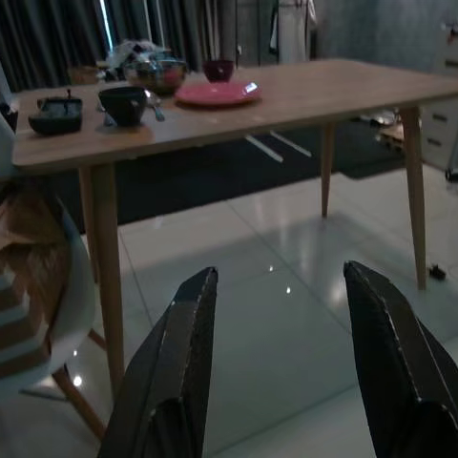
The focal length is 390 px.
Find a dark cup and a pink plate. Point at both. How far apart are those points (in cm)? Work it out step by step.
Dark cup: pixel (125, 104), depth ≈ 75.0 cm
Pink plate: pixel (235, 93), depth ≈ 96.2 cm
Difference across the image ≈ 22.3 cm
Depth difference = 96.2 − 75.0 = 21.2 cm
Straight-line distance = √(difference across the image² + depth difference²) = √(22.3² + 21.2²) = 30.8 cm
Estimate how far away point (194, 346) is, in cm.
7.9
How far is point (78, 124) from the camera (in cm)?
76.0
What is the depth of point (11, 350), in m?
0.60
